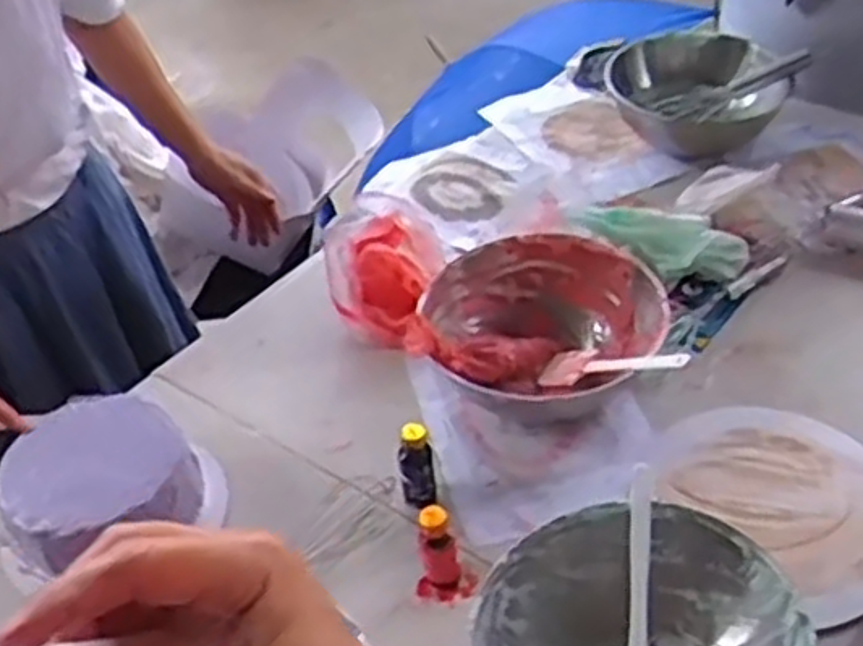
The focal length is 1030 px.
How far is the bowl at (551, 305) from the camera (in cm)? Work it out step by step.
Edges: (417, 312), (670, 312)
True span ≈ 25.8 cm
Span in the image = 670 - 417 = 253 px
Distance = focal length × true span / span in the image = 1030 × 25.8 / 253 = 105.0 cm
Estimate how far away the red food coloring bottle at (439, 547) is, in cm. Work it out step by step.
Edges: (431, 504), (447, 590)
True span ≈ 7.3 cm
Span in the image = √((447 - 431)² + (590 - 504)²) = 87 px
Distance = focal length × true span / span in the image = 1030 × 7.3 / 87 = 86.4 cm
